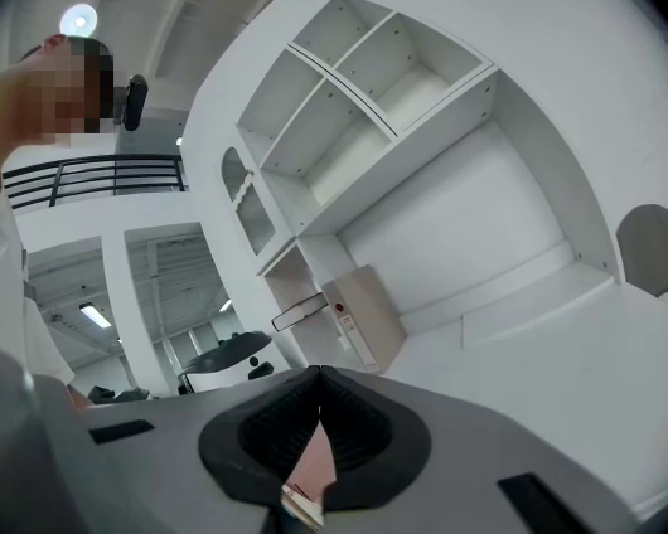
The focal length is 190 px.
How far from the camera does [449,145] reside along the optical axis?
0.497 meters

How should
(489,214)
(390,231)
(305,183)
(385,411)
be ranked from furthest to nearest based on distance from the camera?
(305,183)
(390,231)
(489,214)
(385,411)

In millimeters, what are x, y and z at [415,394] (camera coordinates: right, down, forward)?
(38, 58, 74)

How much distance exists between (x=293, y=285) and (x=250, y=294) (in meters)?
0.638

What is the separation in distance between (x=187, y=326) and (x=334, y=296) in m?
7.054

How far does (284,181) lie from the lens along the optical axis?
0.712m

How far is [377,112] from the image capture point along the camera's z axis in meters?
0.387

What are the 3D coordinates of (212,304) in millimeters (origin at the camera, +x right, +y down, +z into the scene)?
(-3493, 1063, 4799)

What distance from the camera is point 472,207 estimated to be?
51.4 cm

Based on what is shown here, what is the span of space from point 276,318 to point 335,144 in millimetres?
722

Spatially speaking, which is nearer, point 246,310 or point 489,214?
point 489,214

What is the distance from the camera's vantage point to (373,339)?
54.2cm

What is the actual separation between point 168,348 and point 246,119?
738.2 cm

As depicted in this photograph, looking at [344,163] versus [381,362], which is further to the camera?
[344,163]

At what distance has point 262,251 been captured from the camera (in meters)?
0.704

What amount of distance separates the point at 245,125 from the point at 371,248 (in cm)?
79.5

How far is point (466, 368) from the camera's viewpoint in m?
0.340

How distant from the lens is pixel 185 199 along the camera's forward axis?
1.720 metres

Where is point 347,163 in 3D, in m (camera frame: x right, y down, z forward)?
(0.057, -0.414, 0.709)

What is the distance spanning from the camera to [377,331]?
573 millimetres

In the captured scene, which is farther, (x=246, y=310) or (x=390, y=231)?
(x=246, y=310)

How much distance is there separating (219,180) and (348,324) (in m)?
0.908

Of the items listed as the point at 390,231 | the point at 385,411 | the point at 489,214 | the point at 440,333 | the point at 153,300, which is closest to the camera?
the point at 385,411
